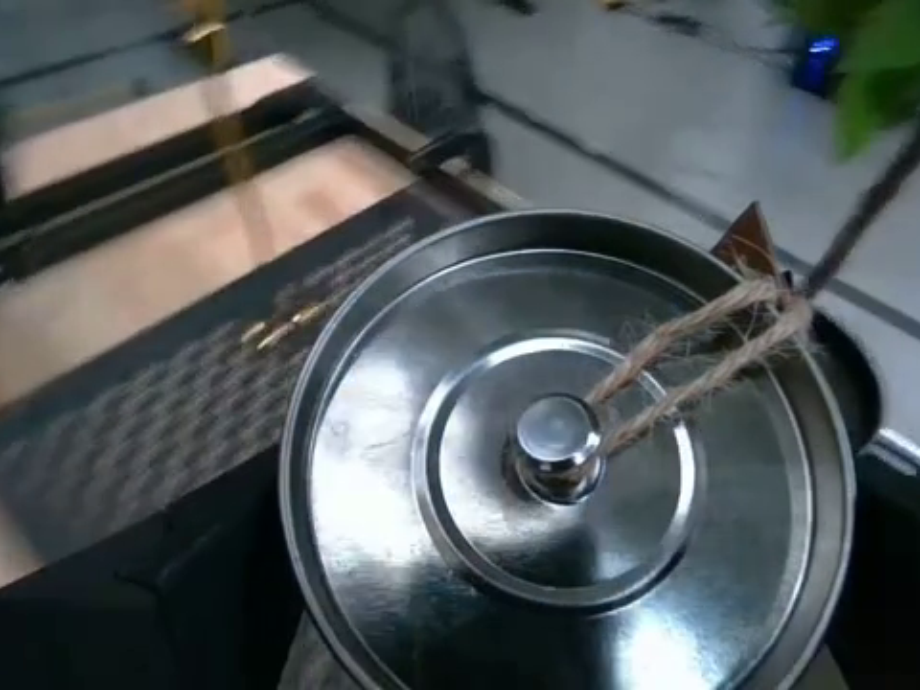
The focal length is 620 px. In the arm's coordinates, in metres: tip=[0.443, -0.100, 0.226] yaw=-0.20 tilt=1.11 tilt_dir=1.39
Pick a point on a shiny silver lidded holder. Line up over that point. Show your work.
Shiny silver lidded holder: at (556, 451)
Spot straight below the gripper: (558, 453)
Error right in the image ≈ -0.003 m
Error up in the image ≈ -0.017 m
Image right, in the arm's axes = (cos(yaw), sin(yaw)) = (cos(-0.20), sin(-0.20)) = (0.980, -0.199)
Image up, in the arm's axes = (-sin(yaw), cos(yaw)) = (0.199, 0.980)
Move = error right × image right + error up × image up = -0.003 × (0.980, -0.199) + (-0.017) × (0.199, 0.980) = (-0.006, -0.016) m
New position = tip + move = (0.443, -0.100) + (-0.006, -0.016) = (0.437, -0.116) m
Distance to move = √((-0.006)² + (-0.016)²) = 0.017 m
Lined up before moving (within 0.02 m)? 0.017 < 0.02, so yes
